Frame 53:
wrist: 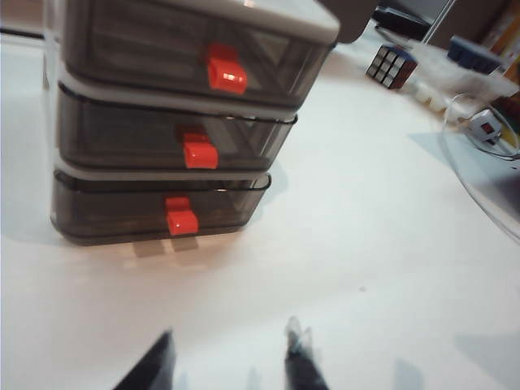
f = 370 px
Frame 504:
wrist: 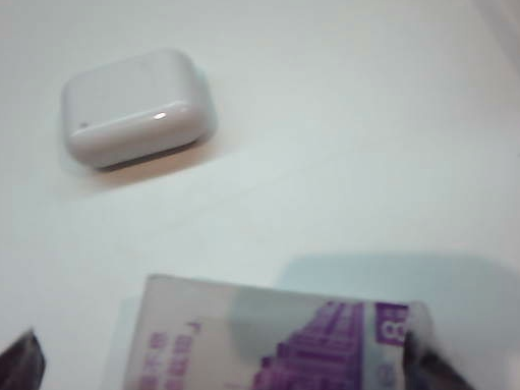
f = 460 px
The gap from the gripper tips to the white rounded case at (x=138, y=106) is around 10.8 centimeters.
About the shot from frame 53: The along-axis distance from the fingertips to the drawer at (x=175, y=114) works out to 12.5 centimeters.
